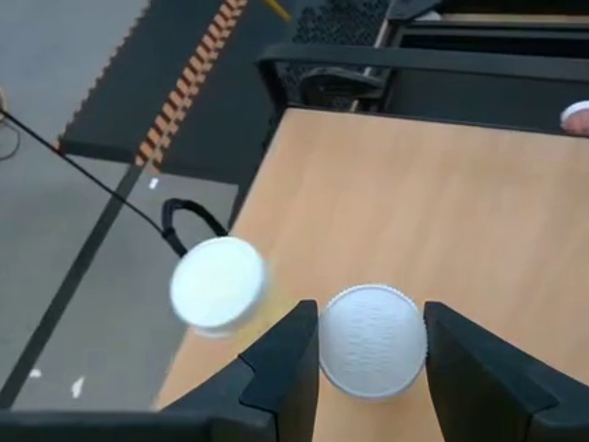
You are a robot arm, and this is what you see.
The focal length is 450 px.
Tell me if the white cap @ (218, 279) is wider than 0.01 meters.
Yes.
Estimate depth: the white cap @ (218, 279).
Approximately 0.12 meters.
